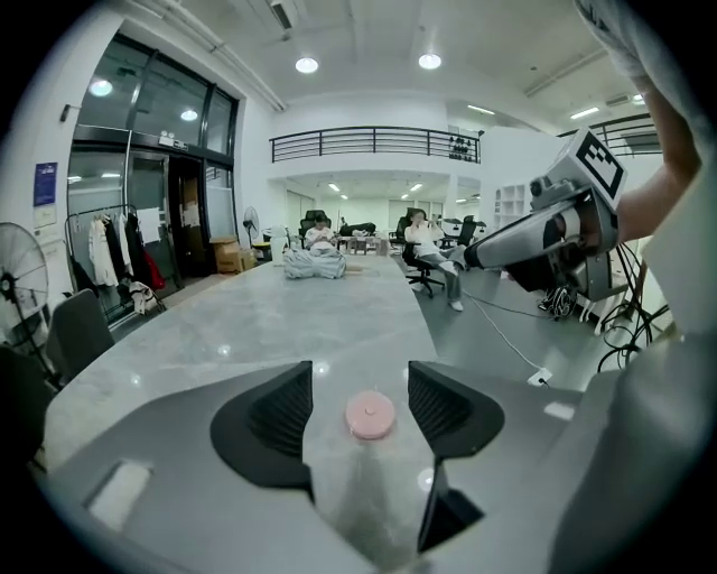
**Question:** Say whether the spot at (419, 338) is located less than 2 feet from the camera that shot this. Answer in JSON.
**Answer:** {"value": true}

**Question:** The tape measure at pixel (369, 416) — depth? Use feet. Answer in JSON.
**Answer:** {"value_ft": 0.5}

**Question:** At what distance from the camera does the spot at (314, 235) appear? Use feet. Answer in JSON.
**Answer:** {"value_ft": 7.9}

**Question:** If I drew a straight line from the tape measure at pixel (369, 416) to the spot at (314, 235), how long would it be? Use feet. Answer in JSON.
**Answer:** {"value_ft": 8.2}

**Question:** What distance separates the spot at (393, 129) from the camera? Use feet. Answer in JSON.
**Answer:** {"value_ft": 11.5}

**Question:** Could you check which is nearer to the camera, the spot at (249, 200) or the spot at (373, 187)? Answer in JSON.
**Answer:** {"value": "spot at (249, 200)"}

